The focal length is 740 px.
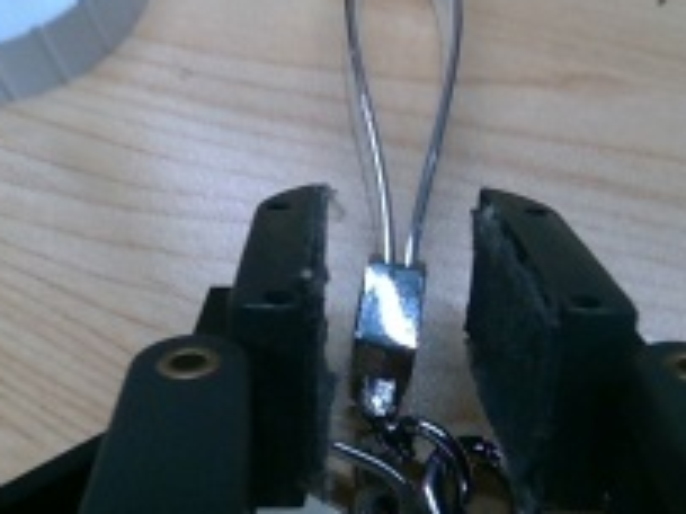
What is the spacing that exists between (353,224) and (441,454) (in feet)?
0.165

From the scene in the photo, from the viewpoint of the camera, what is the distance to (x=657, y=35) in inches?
5.61

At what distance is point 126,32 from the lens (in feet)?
0.471

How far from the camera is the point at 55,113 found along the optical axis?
0.451 feet

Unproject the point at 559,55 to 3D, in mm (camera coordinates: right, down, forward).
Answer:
(42, -39, 141)

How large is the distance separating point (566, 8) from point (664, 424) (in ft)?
0.347

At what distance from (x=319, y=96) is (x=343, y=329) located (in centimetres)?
5.5

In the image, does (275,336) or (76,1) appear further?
(76,1)

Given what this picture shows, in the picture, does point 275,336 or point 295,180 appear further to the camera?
point 295,180

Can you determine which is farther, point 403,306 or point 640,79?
point 640,79

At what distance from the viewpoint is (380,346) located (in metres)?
0.086

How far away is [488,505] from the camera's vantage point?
0.295ft

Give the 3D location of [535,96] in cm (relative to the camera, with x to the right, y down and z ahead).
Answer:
(3.6, -3.0, 13.7)

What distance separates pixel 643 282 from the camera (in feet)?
0.400

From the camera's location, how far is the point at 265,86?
5.48 inches

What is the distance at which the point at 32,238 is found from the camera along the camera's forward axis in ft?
0.418

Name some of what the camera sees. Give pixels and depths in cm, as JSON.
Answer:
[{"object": "metal clasp", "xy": [393, 312], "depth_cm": 8.7}, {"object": "snap hook", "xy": [437, 498], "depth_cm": 8.4}]

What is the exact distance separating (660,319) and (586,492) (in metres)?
0.051
